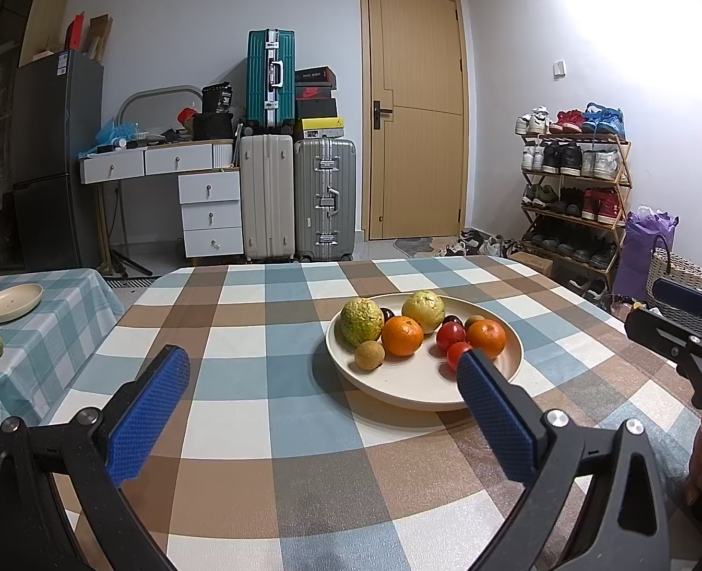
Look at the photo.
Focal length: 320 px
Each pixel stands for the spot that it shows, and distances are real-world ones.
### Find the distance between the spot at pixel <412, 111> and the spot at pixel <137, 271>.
2.60 m

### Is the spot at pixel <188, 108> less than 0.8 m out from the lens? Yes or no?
No

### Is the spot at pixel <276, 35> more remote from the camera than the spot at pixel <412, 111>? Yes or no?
No

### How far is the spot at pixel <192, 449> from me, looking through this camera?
0.22 m

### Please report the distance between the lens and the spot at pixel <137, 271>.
1.94 m

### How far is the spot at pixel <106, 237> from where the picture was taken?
1.75 m

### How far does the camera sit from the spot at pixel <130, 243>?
2.19 m

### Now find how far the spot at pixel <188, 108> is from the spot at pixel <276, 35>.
0.83 m

